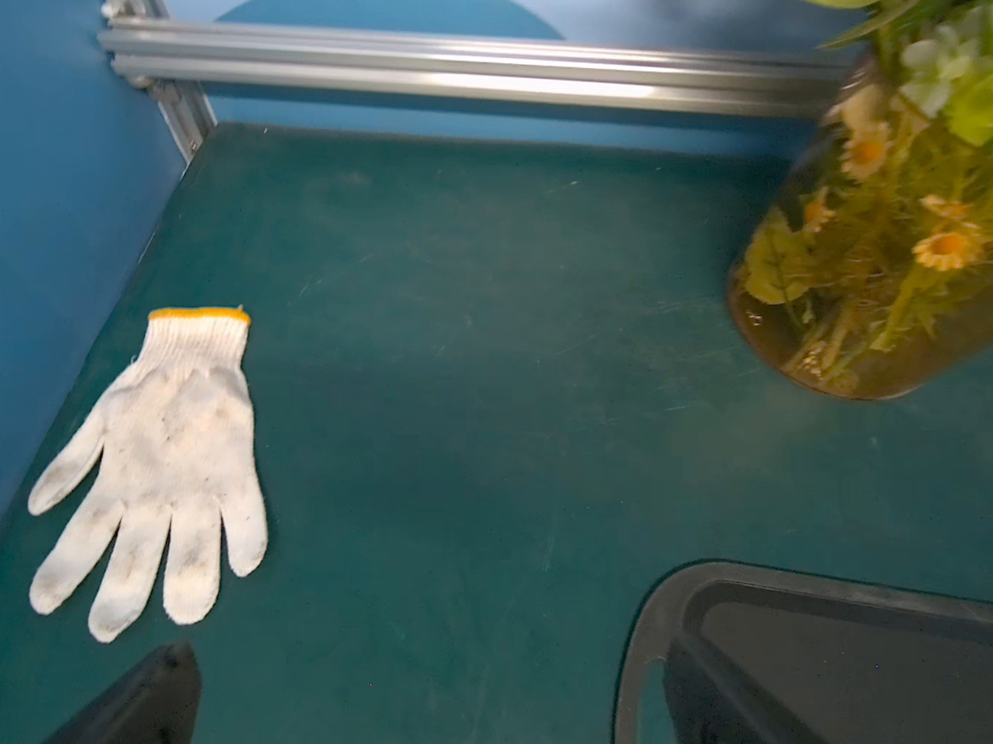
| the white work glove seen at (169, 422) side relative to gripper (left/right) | left |
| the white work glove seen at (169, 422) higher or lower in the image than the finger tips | higher |
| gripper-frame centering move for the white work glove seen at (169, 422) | 17.3 centimeters to the left; 8.7 centimeters down |
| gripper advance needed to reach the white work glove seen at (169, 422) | 20.6 centimeters |
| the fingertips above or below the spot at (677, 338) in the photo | below |
